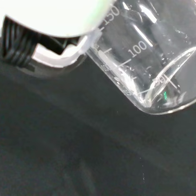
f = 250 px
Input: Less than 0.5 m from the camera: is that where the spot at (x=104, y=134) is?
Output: Yes.
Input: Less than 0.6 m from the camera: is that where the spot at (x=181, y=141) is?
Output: Yes.
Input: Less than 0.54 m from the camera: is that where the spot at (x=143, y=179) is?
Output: Yes.
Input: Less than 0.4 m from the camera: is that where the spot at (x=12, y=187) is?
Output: Yes.
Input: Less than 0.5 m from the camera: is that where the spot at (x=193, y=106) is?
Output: Yes.
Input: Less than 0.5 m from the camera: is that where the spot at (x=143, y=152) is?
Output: Yes.
